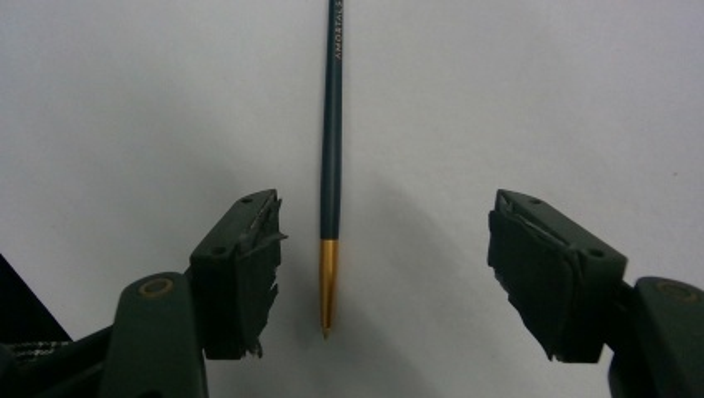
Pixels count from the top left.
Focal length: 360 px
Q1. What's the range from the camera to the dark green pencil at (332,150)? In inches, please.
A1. 5.7

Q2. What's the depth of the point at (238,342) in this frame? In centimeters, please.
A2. 7.2

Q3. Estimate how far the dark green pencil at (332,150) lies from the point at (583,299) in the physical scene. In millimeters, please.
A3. 101

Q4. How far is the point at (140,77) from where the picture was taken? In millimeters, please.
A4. 149

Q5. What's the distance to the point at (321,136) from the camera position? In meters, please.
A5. 0.149

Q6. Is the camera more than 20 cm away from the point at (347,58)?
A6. nope

